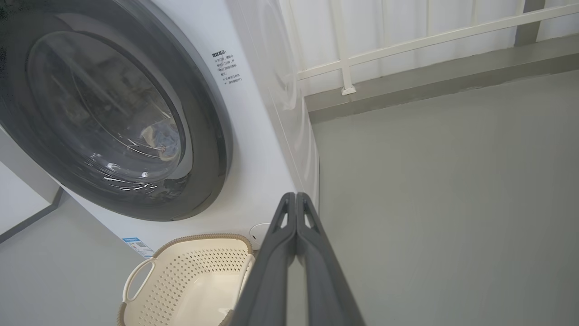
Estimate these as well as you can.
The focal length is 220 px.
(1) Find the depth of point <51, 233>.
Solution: ~1164 mm.
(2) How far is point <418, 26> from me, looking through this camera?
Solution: ~1054 mm.
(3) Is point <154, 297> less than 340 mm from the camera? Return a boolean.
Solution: False
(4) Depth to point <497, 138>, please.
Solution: ~721 mm.
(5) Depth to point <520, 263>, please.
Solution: ~427 mm.
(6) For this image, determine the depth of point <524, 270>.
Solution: ~415 mm.
